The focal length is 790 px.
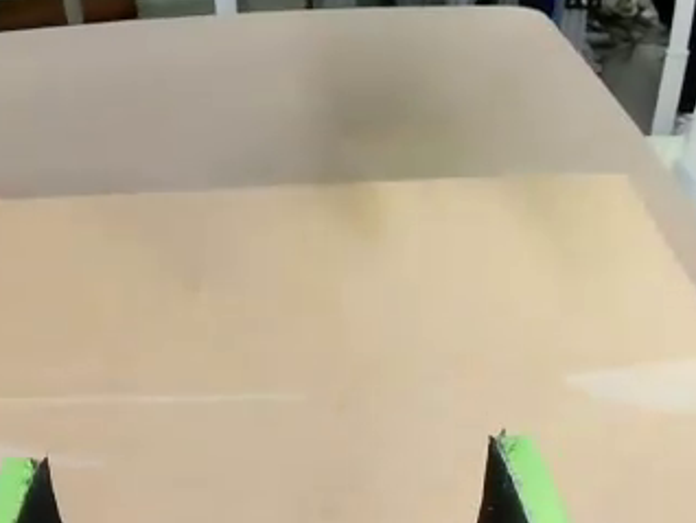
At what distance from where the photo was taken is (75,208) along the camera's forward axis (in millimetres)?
316

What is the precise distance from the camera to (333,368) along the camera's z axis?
0.252 meters

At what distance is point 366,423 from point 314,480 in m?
0.026

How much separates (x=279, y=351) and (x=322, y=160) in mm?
294

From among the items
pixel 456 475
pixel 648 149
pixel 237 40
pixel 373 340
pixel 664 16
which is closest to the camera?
pixel 456 475

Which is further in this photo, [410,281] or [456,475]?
[410,281]

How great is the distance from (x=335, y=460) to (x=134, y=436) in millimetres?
60

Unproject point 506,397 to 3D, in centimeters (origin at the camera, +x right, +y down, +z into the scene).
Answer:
(5.0, 4.2, 24.3)

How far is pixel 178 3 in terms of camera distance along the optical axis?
3160 millimetres

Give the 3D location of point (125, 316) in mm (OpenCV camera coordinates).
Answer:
(-77, 19, 268)

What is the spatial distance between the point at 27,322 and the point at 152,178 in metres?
0.263

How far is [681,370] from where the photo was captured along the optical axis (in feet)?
0.820

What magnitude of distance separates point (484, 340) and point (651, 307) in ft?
0.216

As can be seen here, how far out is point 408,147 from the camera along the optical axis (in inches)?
21.60

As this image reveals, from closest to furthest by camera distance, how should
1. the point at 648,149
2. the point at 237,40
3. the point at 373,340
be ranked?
the point at 373,340 → the point at 648,149 → the point at 237,40

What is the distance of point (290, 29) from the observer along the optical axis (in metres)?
0.715

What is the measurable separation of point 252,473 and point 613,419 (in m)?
0.111

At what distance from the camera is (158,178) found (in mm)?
515

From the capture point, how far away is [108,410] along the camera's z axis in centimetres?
23.5

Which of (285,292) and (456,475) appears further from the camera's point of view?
(285,292)

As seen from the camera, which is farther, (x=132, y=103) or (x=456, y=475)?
(x=132, y=103)

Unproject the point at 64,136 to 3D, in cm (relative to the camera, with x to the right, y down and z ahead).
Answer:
(-20.9, -9.3, 55.9)

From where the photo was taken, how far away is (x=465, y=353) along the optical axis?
0.259 metres
